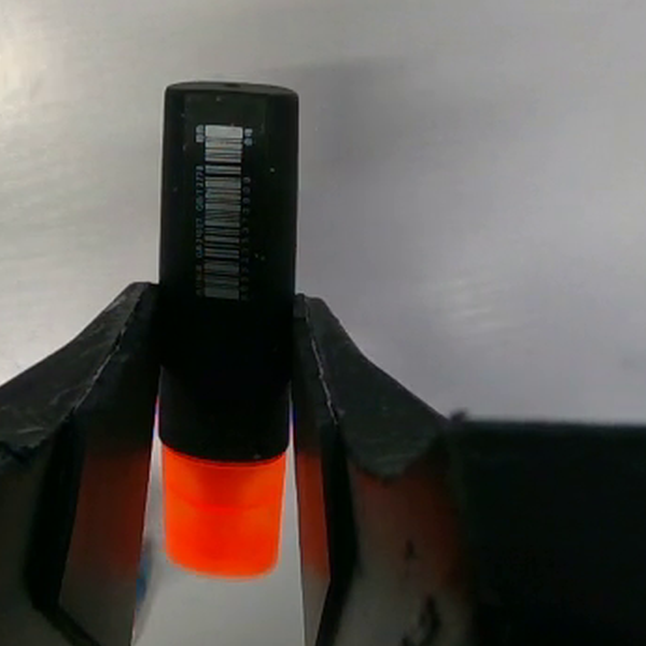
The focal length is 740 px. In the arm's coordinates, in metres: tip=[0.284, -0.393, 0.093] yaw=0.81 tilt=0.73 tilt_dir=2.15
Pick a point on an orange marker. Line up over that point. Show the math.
Orange marker: at (228, 182)
Going straight down, the gripper lands at: (226, 309)
Offset right in the picture: about -0.001 m
Offset up in the picture: about 0.028 m
Picture right, in the arm's axes = (cos(yaw), sin(yaw)) = (cos(0.81), sin(0.81)) = (0.689, 0.724)
Picture up, in the arm's axes = (-sin(yaw), cos(yaw)) = (-0.724, 0.689)
Move = offset right * picture right + offset up * picture up = -0.001 * (0.689, 0.724) + 0.028 * (-0.724, 0.689) = (-0.021, 0.019) m
Goal = tip + move = (0.284, -0.393) + (-0.021, 0.019) = (0.263, -0.374) m
Distance to move = sqrt((-0.021)^2 + 0.019^2) = 0.028 m
Lined up to begin with (within 0.02 m)? 0.028 >= 0.02, so no
